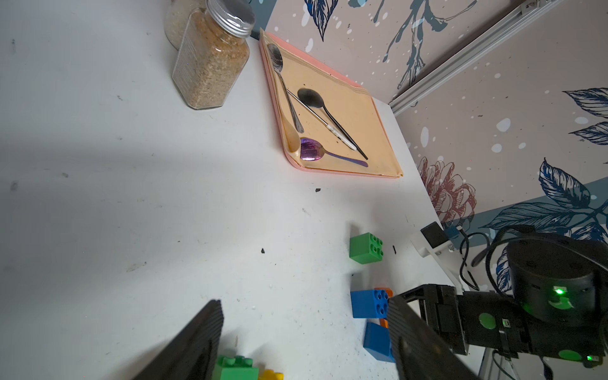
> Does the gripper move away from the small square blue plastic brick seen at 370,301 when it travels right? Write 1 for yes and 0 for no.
0
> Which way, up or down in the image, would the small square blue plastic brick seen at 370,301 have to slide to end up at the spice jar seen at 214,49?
Up.
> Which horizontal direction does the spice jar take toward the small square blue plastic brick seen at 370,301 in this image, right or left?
Right.
